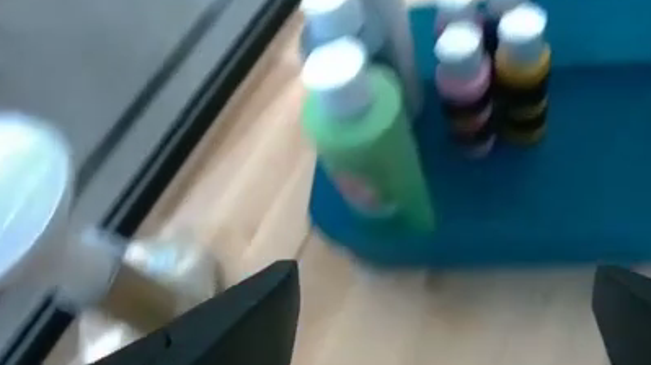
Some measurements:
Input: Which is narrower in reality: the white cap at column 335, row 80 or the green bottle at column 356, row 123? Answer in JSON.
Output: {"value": "white cap"}
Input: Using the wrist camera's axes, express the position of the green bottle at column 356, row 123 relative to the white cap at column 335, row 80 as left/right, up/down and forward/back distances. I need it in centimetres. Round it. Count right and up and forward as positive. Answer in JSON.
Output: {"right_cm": 1, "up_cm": -2, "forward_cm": 2}
